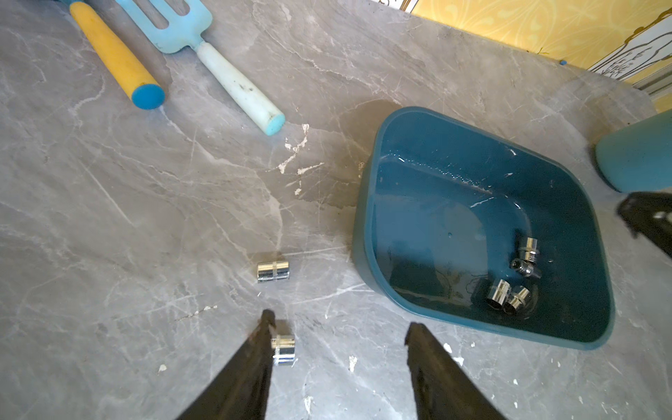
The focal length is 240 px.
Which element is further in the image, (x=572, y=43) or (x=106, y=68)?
(x=572, y=43)

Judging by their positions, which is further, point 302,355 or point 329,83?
point 329,83

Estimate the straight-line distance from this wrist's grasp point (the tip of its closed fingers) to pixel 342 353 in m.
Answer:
0.121

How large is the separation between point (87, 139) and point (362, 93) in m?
0.262

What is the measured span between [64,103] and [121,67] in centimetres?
5.4

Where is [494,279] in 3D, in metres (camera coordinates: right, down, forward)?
(0.171, 0.076, 0.255)

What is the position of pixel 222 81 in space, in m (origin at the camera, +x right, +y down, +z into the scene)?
(-0.108, -0.108, 0.221)

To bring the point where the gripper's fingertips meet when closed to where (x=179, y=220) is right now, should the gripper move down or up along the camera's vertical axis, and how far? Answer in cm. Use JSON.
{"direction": "up", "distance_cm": 3.8}

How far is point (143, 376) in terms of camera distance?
0.158 m

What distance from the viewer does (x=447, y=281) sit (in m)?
0.238

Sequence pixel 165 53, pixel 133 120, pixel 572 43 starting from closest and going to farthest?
pixel 133 120 → pixel 165 53 → pixel 572 43

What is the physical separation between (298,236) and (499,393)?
0.777 ft

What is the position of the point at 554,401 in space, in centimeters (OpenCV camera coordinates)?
(21.9, 18.7, 23.6)

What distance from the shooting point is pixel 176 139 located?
0.682 ft

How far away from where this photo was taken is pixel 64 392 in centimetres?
14.6

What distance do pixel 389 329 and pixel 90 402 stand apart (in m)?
0.213

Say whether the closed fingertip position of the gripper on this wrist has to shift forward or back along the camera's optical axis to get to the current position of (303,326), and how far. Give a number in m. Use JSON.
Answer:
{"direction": "forward", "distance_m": 0.099}

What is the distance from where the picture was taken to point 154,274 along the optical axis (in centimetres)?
17.6

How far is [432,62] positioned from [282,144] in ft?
0.837

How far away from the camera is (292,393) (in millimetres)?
179

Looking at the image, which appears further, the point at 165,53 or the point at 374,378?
the point at 165,53

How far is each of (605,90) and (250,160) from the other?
67.9 cm

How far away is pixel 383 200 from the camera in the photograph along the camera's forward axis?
0.245 m

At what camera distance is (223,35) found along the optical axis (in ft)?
0.826

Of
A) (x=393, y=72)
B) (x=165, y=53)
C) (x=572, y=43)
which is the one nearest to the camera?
(x=165, y=53)

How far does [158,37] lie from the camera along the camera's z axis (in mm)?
225

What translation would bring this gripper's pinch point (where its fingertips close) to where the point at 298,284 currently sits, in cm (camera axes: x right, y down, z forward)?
(-3.3, 1.5, 10.7)
